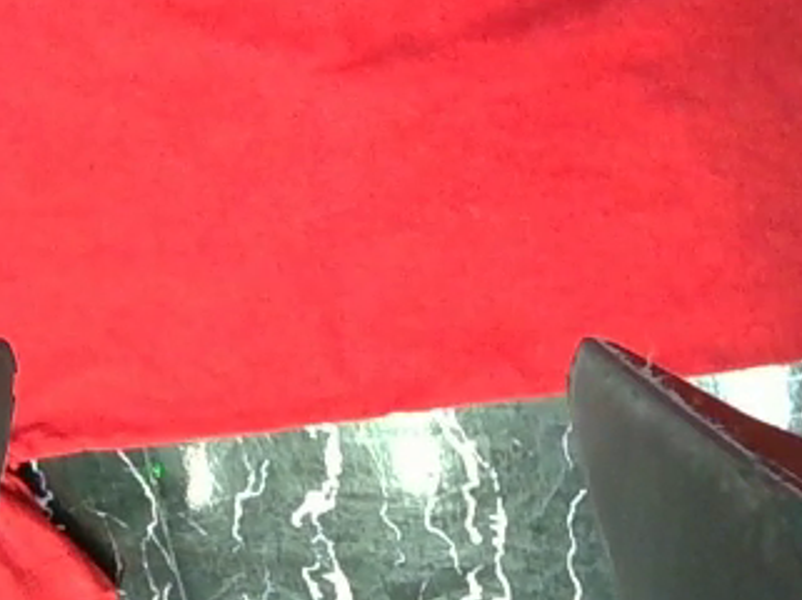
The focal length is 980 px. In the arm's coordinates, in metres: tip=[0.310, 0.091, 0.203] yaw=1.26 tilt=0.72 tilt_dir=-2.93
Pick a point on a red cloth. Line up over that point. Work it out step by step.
Red cloth: pixel (276, 23)
Where the gripper would land: (531, 154)
Offset right in the image ≈ -0.089 m
Offset up in the image ≈ 0.041 m
Image right, in the arm's axes = (cos(yaw), sin(yaw)) = (cos(1.26), sin(1.26)) = (0.306, 0.952)
Image up, in the arm's axes = (-sin(yaw), cos(yaw)) = (-0.952, 0.306)
Move = offset right × image right + offset up × image up = -0.089 × (0.306, 0.952) + 0.041 × (-0.952, 0.306) = (-0.066, -0.072) m
New position = tip + move = (0.310, 0.091) + (-0.066, -0.072) = (0.244, 0.019) m
Distance to move = √((-0.066)² + (-0.072)²) = 0.098 m
Lined up before the move (within 0.02 m)? 0.098 ≥ 0.02, so no
